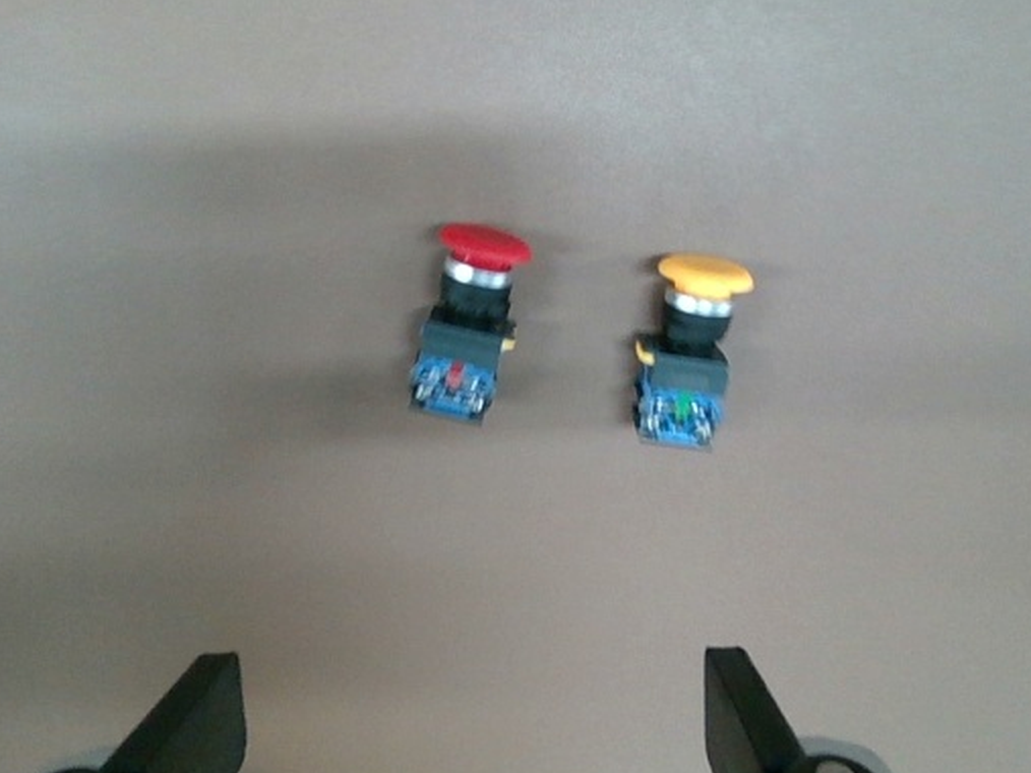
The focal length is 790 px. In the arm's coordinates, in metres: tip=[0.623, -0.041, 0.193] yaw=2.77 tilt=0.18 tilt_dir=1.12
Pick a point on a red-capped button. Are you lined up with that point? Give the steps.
Red-capped button: at (466, 324)
Spot straight below the gripper: (502, 380)
Gap right in the image ≈ -0.014 m
Gap up in the image ≈ 0.032 m
Image right, in the arm's axes = (cos(yaw), sin(yaw)) = (cos(2.77), sin(2.77)) = (-0.932, 0.363)
Image up, in the arm's axes = (-sin(yaw), cos(yaw)) = (-0.363, -0.932)
Move = gap right * image right + gap up * image up = -0.014 * (-0.932, 0.363) + 0.032 * (-0.363, -0.932) = (0.001, -0.035) m
Target = tip + move = (0.623, -0.041) + (0.001, -0.035) = (0.624, -0.076) m
Distance to move = sqrt(0.001^2 + (-0.035)^2) = 0.035 m
Lined up (within 0.02 m)? 0.035 >= 0.02, so no
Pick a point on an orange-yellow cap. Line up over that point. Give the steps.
Orange-yellow cap: at (706, 275)
Spot straight below the gripper: (502, 380)
Gap right in the image ≈ 0.083 m
Gap up in the image ≈ 0.052 m
Image right, in the arm's axes = (cos(yaw), sin(yaw)) = (cos(2.77), sin(2.77)) = (-0.932, 0.363)
Image up, in the arm's axes = (-sin(yaw), cos(yaw)) = (-0.363, -0.932)
Move = gap right * image right + gap up * image up = 0.083 * (-0.932, 0.363) + 0.052 * (-0.363, -0.932) = (-0.096, -0.018) m
Target = tip + move = (0.623, -0.041) + (-0.096, -0.018) = (0.527, -0.059) m
Distance to move = sqrt((-0.096)^2 + (-0.018)^2) = 0.098 m
Lined up to begin with (within 0.02 m)? 0.098 >= 0.02, so no
